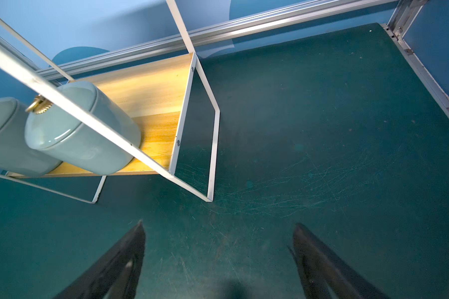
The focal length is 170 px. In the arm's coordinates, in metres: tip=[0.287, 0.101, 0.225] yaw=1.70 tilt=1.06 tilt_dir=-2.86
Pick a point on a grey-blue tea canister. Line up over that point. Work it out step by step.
Grey-blue tea canister: at (56, 134)
Going straight down, the gripper lands at: (250, 253)
Gap right in the image ~ -0.145 m
Gap up in the image ~ 0.078 m
Image right, in the arm's axes = (cos(yaw), sin(yaw)) = (cos(1.70), sin(1.70)) = (-0.129, 0.992)
Image up, in the arm's axes = (-sin(yaw), cos(yaw)) = (-0.992, -0.129)
Move = gap right * image right + gap up * image up = -0.145 * (-0.129, 0.992) + 0.078 * (-0.992, -0.129) = (-0.059, -0.154) m
Target = tip + move = (0.287, 0.101) + (-0.059, -0.154) = (0.228, -0.053) m
Distance to move = sqrt((-0.059)**2 + (-0.154)**2) = 0.165 m
Lined up already (within 0.02 m)? 0.165 >= 0.02, so no
